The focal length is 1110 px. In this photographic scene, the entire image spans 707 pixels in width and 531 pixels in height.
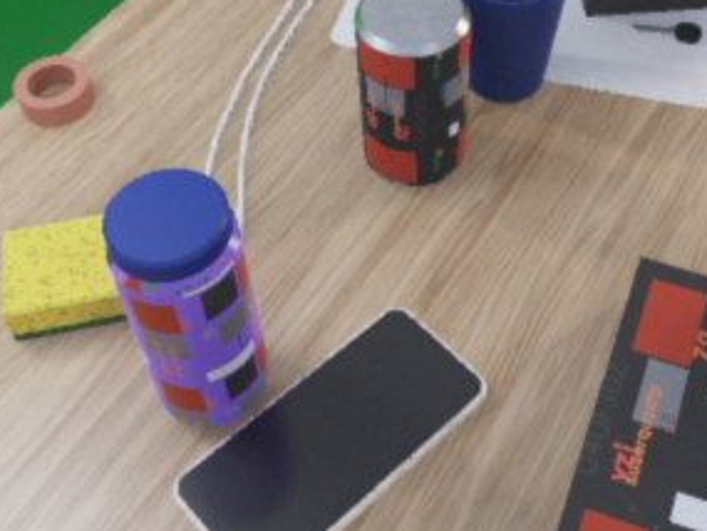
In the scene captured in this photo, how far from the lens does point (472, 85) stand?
732 mm

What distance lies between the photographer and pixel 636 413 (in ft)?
1.816

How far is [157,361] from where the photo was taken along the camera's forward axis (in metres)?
0.555

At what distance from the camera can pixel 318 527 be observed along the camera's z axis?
1.852 ft

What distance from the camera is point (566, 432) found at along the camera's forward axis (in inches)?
23.32

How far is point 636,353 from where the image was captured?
0.572 meters
